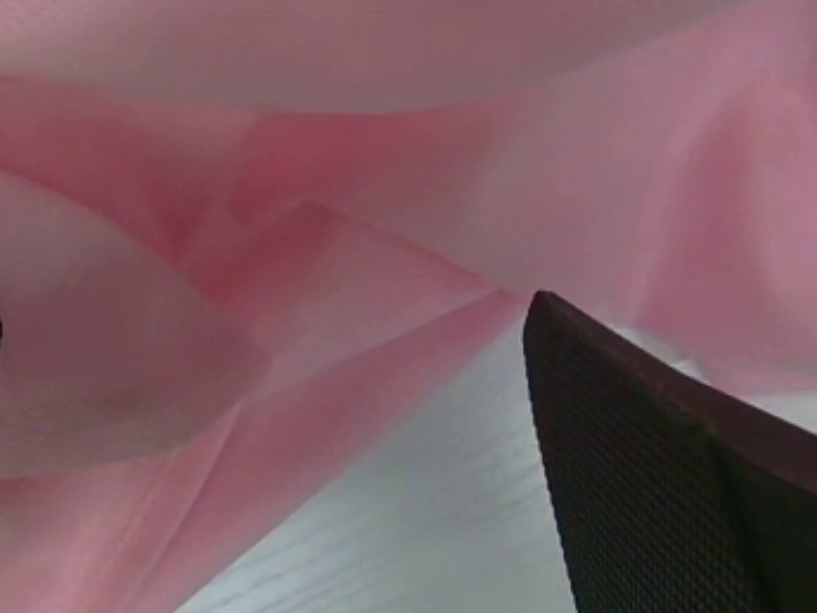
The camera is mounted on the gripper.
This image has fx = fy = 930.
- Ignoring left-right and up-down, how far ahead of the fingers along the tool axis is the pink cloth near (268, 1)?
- ~2.4 centimetres
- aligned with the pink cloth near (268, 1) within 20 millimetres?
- no
